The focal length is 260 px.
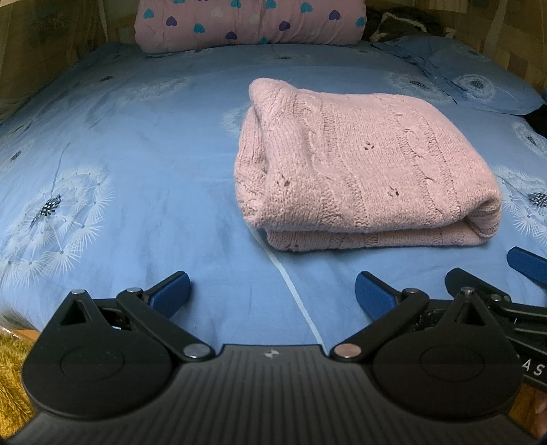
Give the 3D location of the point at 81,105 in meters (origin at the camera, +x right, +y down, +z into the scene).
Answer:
(-0.500, -0.283, 0.470)

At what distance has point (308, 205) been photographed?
14.0 cm

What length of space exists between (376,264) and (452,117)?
389 mm

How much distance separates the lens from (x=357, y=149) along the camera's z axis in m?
0.177

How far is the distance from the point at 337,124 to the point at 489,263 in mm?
168

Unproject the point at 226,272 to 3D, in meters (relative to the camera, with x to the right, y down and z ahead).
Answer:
(-0.033, 0.037, 0.164)

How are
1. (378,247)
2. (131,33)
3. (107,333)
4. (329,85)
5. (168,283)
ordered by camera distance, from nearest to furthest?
(107,333) < (168,283) < (378,247) < (329,85) < (131,33)

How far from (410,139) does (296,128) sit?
0.092 meters

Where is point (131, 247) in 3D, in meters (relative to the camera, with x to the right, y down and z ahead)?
(-0.113, 0.024, 0.176)

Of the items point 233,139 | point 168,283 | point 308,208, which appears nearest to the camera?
point 168,283

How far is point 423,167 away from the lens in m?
0.161

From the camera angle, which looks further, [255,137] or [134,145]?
[134,145]

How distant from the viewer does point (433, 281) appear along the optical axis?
0.144m

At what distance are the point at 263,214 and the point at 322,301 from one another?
0.203 feet

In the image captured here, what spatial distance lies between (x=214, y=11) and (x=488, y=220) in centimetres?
94.4

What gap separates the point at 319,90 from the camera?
41.1 cm

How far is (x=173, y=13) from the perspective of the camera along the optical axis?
2.096 feet

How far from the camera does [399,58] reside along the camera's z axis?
73.4cm

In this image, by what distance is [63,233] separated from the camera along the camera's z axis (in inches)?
7.20

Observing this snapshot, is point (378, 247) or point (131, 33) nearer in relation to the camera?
point (378, 247)

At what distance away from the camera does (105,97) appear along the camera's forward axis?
0.480 metres

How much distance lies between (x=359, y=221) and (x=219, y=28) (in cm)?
89.4

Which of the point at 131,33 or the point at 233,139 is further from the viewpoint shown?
the point at 131,33
